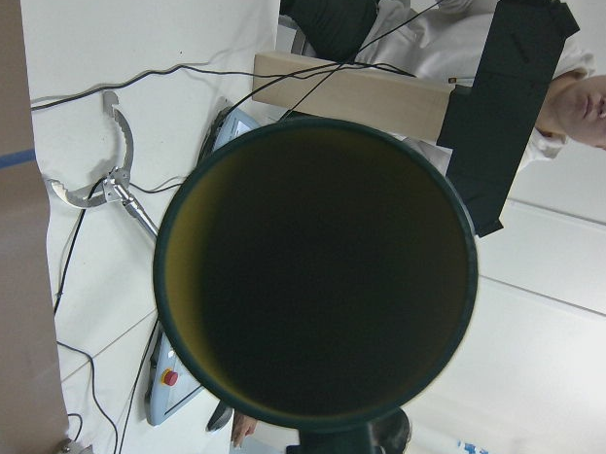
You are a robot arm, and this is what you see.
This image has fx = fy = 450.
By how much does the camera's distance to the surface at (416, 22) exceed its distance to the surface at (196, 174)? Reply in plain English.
Approximately 1.161 meters.

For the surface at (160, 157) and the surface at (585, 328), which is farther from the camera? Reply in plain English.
It would be the surface at (585, 328).

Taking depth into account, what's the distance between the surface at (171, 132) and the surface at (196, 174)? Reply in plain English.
About 0.669 meters.

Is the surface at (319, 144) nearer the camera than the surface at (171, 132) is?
yes

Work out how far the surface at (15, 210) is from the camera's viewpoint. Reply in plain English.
0.395 meters or so.

